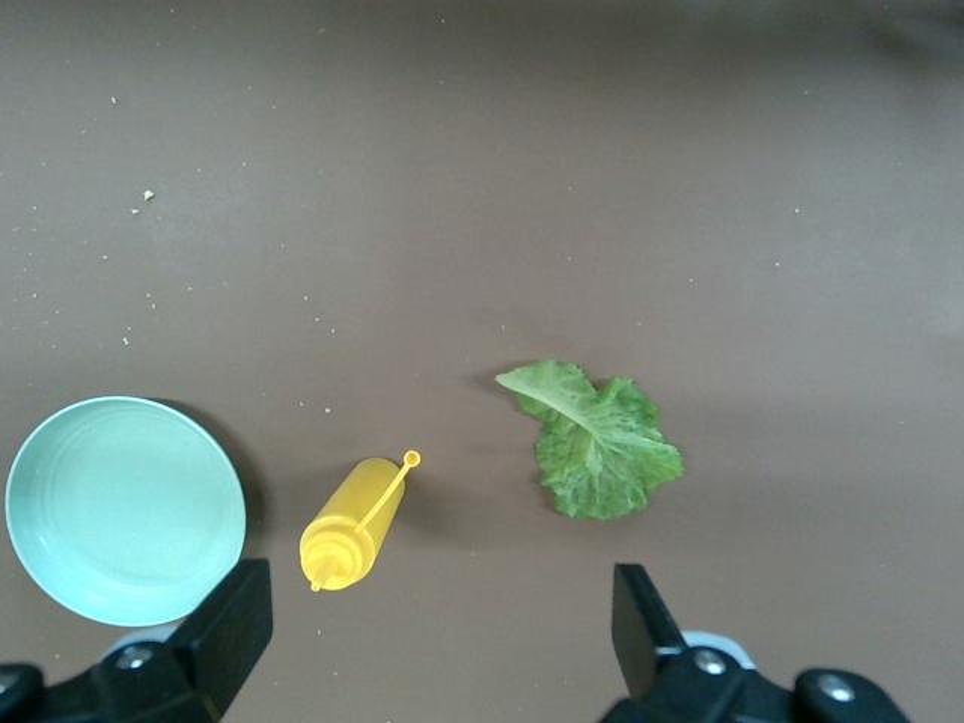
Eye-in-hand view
Which word, right or left, makes 'the yellow bottle @ (342, 541) is not to the ___ of the gripper' false from the camera's view?
Left
To extend this photo's scene beyond the leaf, continuing away from the gripper, should I add canvas on the right or left edge?
Right
Which way, left or right, would the leaf travel in the picture if someone kicked it straight at the yellow bottle @ (342, 541)?
Left
